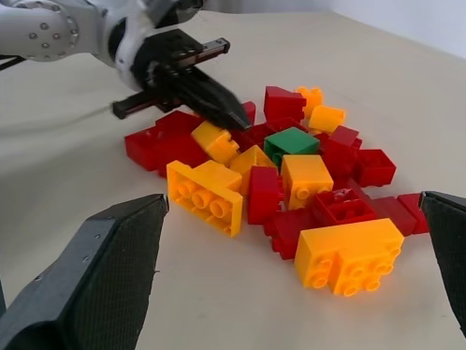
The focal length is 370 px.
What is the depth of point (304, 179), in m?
0.26
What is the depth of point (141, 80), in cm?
29.7
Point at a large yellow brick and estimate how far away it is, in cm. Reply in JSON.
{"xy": [348, 255], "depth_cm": 20.6}
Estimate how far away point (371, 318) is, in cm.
20.8
